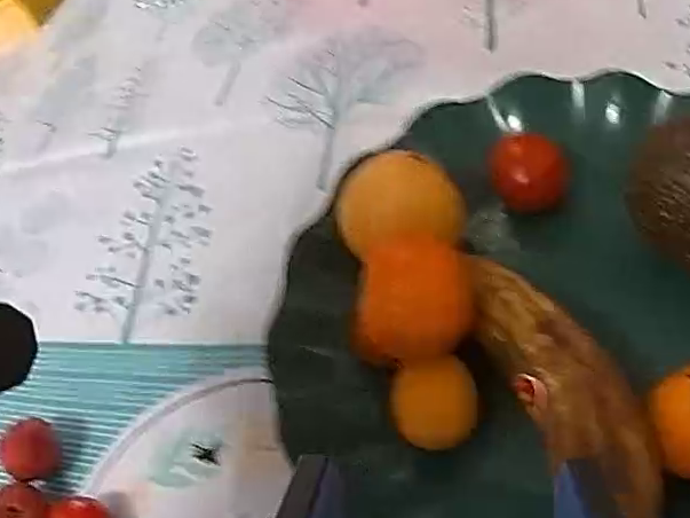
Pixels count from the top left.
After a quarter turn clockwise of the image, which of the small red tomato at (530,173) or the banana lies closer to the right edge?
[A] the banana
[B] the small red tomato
[B]

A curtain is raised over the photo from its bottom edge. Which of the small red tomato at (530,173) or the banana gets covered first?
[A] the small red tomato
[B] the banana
[B]

